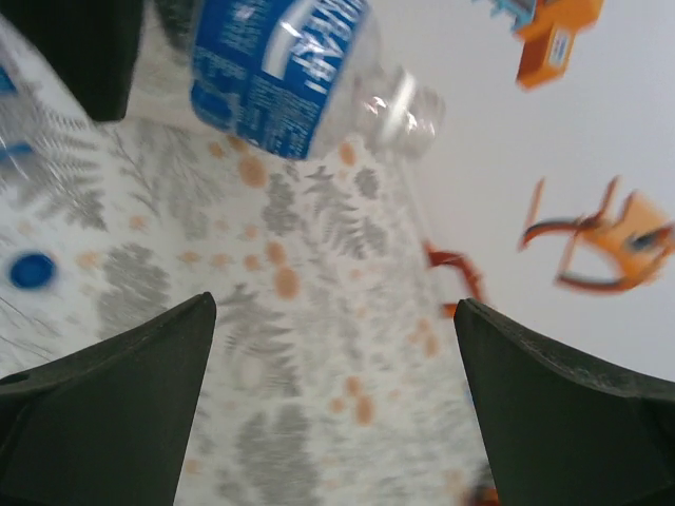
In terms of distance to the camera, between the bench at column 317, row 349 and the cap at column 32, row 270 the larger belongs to the bench.
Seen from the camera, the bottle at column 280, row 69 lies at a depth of 13 cm.
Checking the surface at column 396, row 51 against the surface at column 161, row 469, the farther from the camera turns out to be the surface at column 396, row 51.
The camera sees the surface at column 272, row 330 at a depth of 50 cm.
